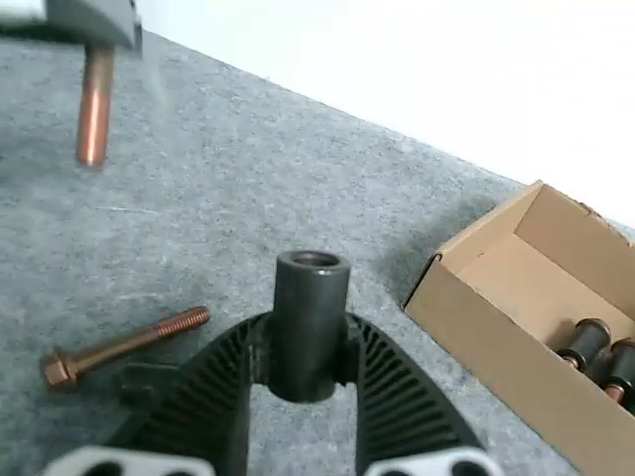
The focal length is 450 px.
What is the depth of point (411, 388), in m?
0.094
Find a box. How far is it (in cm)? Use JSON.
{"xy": [496, 327], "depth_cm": 22.8}
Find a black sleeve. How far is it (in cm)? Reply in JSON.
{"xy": [311, 316], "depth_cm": 10.6}
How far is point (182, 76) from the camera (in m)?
0.416
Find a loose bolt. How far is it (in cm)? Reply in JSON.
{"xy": [124, 345], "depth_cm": 20.1}
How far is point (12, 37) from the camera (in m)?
0.148
